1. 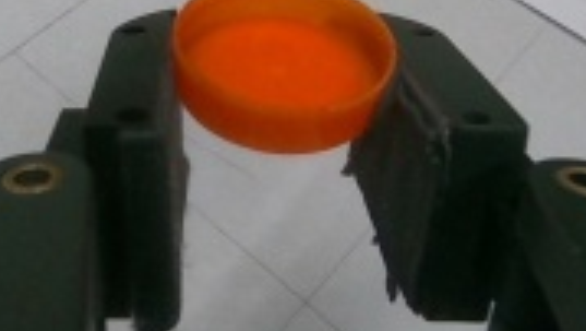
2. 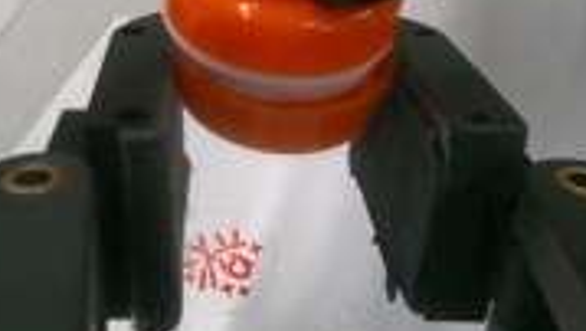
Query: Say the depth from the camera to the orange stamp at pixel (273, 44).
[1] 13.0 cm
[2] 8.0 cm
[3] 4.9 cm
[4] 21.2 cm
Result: [2] 8.0 cm
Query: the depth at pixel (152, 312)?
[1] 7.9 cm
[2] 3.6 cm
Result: [1] 7.9 cm
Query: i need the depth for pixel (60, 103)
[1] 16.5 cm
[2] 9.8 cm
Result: [1] 16.5 cm
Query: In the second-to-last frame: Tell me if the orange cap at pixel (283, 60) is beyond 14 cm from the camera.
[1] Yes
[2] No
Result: [2] No
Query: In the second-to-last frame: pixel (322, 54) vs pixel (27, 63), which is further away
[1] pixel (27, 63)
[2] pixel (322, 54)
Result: [1] pixel (27, 63)
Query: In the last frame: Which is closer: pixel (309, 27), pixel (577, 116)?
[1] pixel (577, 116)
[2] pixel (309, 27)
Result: [2] pixel (309, 27)
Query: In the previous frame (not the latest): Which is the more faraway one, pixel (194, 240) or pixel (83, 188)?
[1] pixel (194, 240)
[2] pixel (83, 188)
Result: [1] pixel (194, 240)
